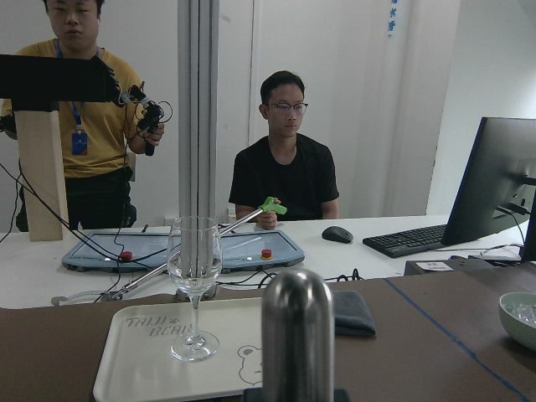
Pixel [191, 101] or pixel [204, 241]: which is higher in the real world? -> Pixel [191, 101].
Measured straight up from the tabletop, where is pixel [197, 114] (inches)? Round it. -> 13 inches.
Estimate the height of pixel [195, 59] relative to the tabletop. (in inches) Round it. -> 16 inches.
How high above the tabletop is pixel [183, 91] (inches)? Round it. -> 15 inches.
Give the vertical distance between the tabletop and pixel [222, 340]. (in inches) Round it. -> 0 inches.
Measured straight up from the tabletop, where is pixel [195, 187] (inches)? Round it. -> 8 inches.
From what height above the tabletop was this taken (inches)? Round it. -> 14 inches.
